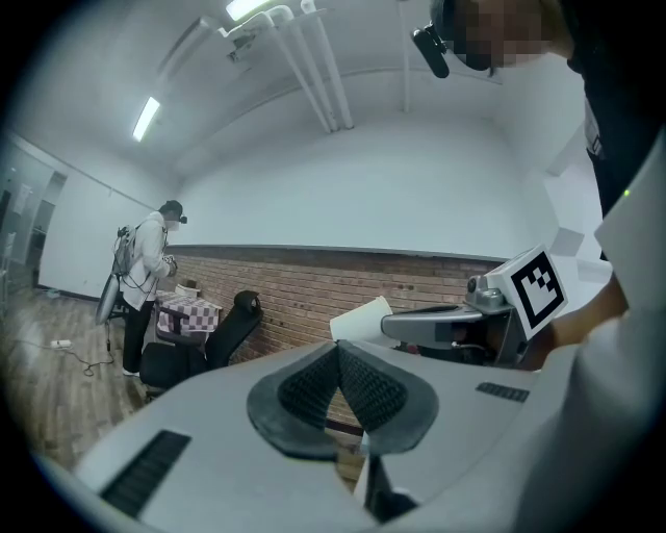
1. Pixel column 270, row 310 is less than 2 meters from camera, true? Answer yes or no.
yes
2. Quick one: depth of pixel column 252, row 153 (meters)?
Roughly 1.77 meters.
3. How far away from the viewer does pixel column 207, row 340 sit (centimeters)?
I'd say 103 centimeters.
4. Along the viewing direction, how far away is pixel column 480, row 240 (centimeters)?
Close to 82 centimeters.
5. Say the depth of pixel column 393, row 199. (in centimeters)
I'd estimate 106 centimeters.
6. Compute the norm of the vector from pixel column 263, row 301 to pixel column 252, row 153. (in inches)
Somewhere around 78 inches.
